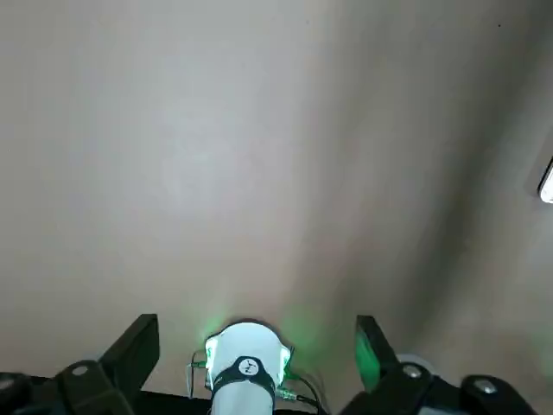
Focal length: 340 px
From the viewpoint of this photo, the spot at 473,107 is 56.5 cm away.
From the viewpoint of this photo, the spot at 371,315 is 72.2 cm away.
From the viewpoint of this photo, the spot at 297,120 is 57.2 cm away.
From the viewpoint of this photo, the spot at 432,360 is 77.0 cm away.
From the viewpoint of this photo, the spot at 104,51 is 53.0 cm away.
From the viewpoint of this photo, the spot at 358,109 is 56.5 cm away.
